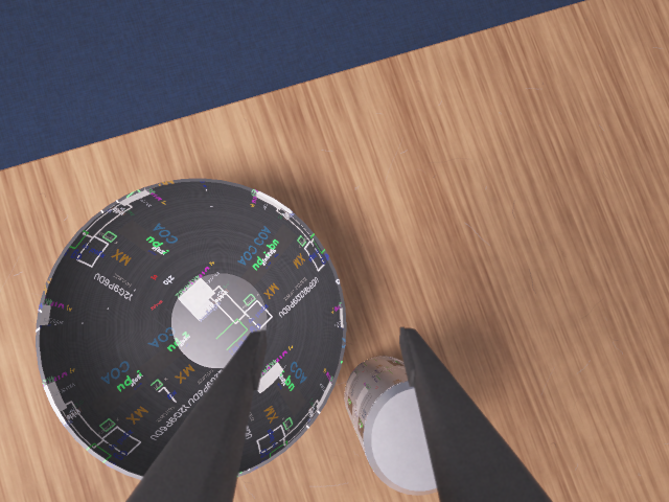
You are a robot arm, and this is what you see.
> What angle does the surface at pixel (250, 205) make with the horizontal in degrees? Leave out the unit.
69
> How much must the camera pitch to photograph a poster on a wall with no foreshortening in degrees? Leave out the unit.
82
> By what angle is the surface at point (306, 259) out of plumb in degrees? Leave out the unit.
28
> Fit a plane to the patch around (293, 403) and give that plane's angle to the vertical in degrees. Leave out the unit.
29
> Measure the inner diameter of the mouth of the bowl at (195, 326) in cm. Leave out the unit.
19.2
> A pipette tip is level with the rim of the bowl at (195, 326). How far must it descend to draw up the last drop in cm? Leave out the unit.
8.7
